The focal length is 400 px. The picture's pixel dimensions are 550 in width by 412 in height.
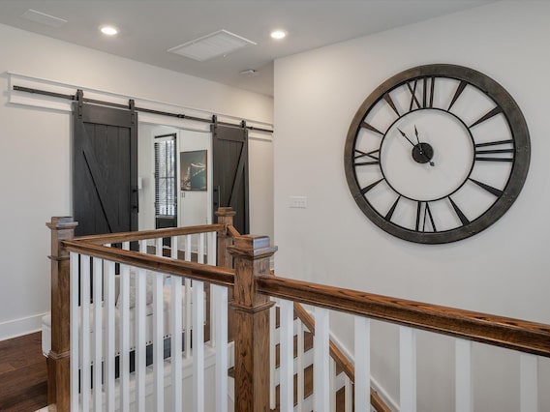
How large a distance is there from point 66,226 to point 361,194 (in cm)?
235

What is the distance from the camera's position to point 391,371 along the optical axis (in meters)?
3.41

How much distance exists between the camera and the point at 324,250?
3.84 meters

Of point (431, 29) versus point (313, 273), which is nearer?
point (431, 29)

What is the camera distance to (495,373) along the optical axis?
9.71ft

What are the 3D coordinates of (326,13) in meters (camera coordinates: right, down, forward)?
(0.40, -1.48, 3.11)

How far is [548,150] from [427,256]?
1.11m

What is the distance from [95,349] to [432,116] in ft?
9.30

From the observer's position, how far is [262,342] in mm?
1327

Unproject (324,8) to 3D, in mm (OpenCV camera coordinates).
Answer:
(370, -1475, 3031)

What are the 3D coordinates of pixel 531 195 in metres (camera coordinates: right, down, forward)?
(1.75, -0.07, 2.83)

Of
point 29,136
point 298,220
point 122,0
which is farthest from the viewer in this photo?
point 298,220

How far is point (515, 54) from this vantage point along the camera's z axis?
287cm

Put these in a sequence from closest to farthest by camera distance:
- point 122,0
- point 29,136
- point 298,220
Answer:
point 122,0 < point 29,136 < point 298,220

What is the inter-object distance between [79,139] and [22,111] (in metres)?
0.50

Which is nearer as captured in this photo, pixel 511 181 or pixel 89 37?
pixel 511 181

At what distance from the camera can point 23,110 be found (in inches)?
132

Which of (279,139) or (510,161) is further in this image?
(279,139)

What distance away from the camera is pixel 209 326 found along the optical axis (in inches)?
120

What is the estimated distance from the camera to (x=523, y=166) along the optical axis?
2.83 meters

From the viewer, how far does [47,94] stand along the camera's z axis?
3.47 meters

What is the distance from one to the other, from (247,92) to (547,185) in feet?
12.2

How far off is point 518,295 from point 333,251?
1476 mm
